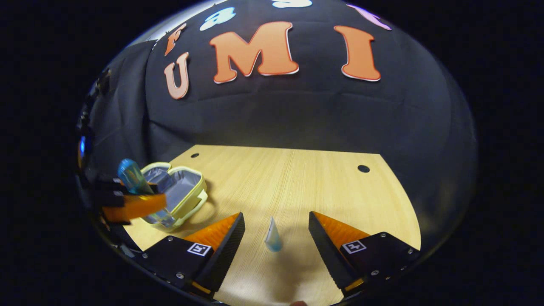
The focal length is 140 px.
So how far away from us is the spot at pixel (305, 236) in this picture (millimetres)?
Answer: 261 millimetres
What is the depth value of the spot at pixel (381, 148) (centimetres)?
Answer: 48.7 centimetres
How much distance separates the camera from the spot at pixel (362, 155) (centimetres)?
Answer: 52.4 centimetres
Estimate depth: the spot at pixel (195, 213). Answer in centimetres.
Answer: 34.2 centimetres
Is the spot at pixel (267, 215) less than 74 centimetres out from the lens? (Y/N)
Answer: Y
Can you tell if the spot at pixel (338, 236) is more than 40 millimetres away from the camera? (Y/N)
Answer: Y
